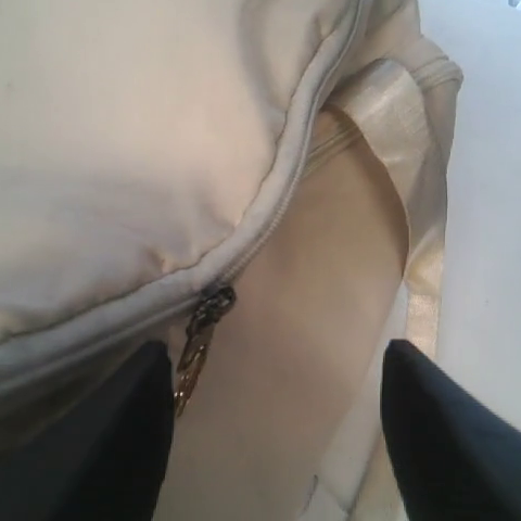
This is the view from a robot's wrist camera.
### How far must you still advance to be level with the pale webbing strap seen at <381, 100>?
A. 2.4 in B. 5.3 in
B. 5.3 in

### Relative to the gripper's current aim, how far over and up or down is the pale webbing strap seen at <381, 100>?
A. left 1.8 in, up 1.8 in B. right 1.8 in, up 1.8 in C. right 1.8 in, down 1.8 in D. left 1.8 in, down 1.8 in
B. right 1.8 in, up 1.8 in

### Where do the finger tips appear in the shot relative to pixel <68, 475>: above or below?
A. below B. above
B. above

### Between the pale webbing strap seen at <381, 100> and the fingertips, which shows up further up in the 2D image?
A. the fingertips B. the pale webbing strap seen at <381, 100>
B. the pale webbing strap seen at <381, 100>

